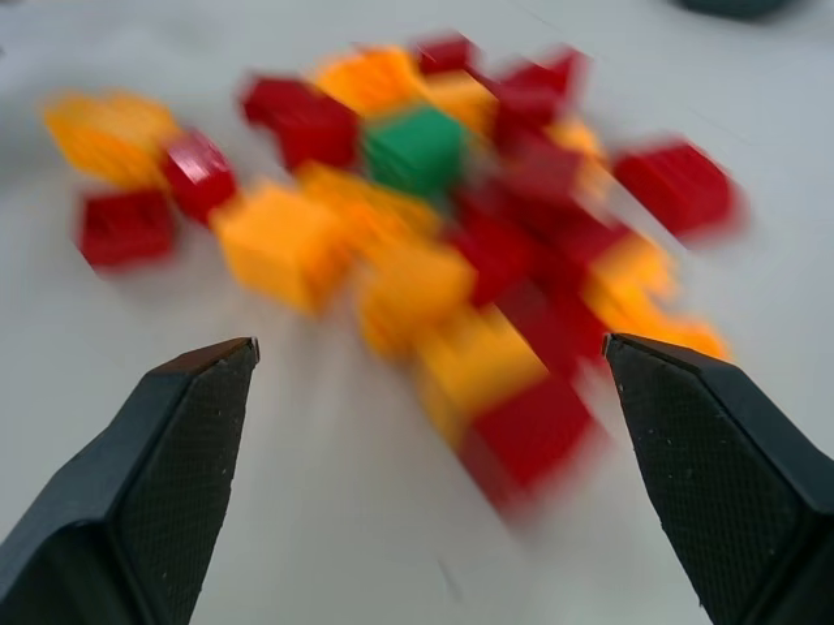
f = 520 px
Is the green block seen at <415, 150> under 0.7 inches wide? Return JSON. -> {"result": false}
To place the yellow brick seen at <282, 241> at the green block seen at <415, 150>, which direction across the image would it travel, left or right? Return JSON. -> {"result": "right"}
